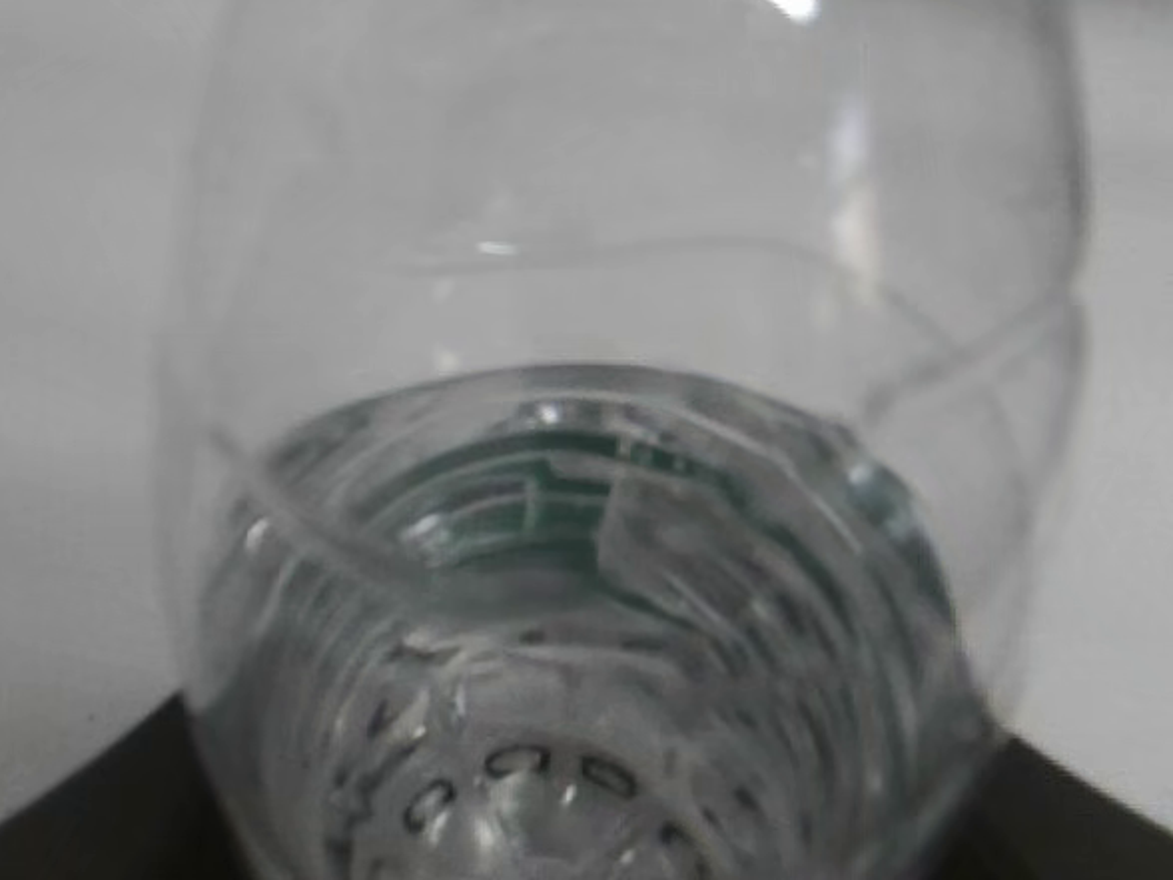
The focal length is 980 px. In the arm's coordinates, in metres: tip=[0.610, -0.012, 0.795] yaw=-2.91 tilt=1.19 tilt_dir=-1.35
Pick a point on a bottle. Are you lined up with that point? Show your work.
Bottle: at (615, 424)
Where the gripper would land if lowered vertically: (544, 838)
Error right in the picture ≈ 0.015 m
Error up in the picture ≈ 0.082 m
Picture right, in the arm's axes = (cos(yaw), sin(yaw)) = (cos(-2.91), sin(-2.91)) = (-0.973, -0.230)
Picture up, in the arm's axes = (-sin(yaw), cos(yaw)) = (0.230, -0.973)
Move = error right × picture right + error up × picture up = 0.015 × (-0.973, -0.230) + 0.082 × (0.230, -0.973) = (0.004, -0.083) m
New position = tip + move = (0.610, -0.012) + (0.004, -0.083) = (0.614, -0.095) m
Length of the move = √(0.004² + (-0.083)²) = 0.083 m
Lined up (within 0.02 m)? 0.083 ≥ 0.02, so no
